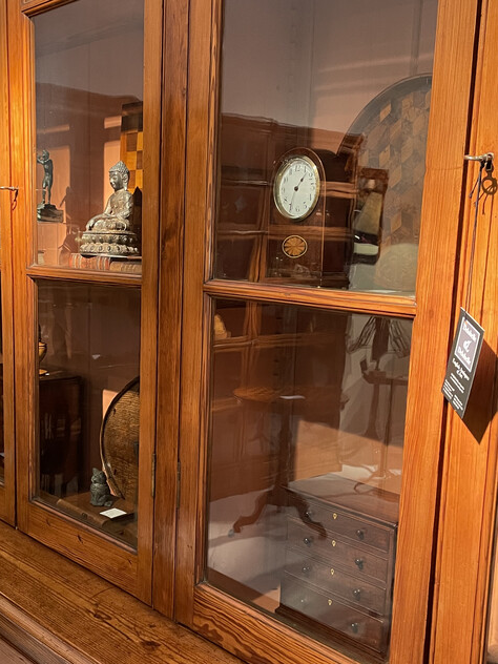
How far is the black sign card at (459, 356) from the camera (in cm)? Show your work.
Edges: (473, 318), (452, 408)
Actual size: about 9.5 cm
Size in the image = sqrt((473 - 452)^2 + (408 - 318)^2) = 92 px
Focal length: about 770 px
Depth = focal length * actual size / size in the image = 770 * 9.5 / 92 = 79.5 cm
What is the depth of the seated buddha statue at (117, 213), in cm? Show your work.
Edges: (119, 161), (119, 259)
Actual size: about 17.1 cm
Size in the image = 259 - 161 = 98 px
Depth = focal length * actual size / size in the image = 770 * 17.1 / 98 = 134.4 cm
